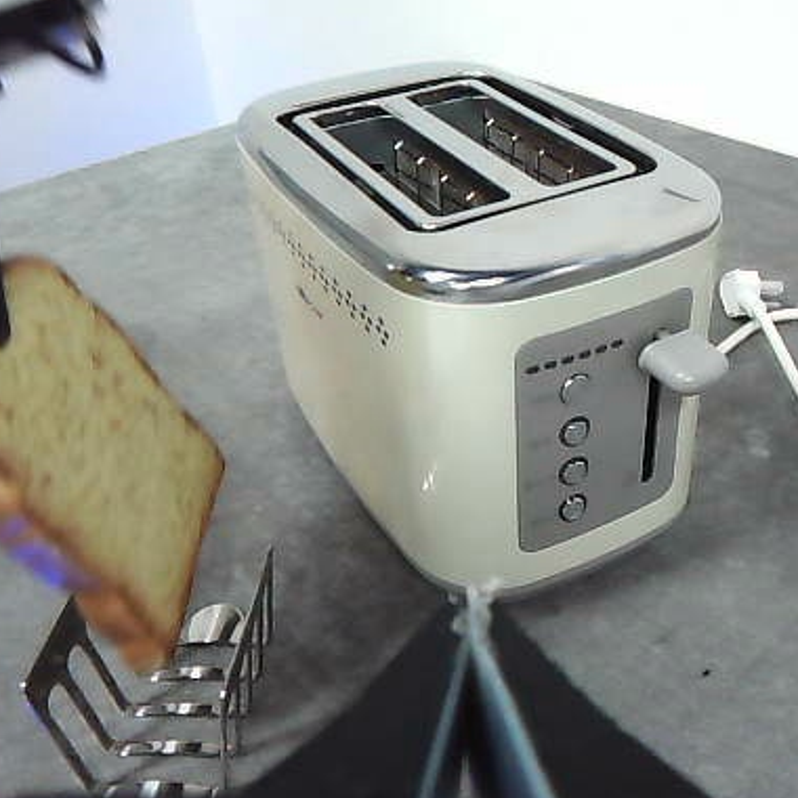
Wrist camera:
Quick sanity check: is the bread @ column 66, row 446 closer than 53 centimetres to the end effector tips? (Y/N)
Y.
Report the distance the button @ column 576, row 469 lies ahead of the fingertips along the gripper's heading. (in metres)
That'd be 0.247 metres.
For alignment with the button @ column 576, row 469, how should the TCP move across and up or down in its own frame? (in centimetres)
Move 3.8 centimetres right and 8.4 centimetres down.
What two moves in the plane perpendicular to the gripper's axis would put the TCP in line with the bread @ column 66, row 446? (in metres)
The gripper should go 0.139 metres left and 0.045 metres down.
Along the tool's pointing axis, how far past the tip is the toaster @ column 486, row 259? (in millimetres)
224 millimetres forward.
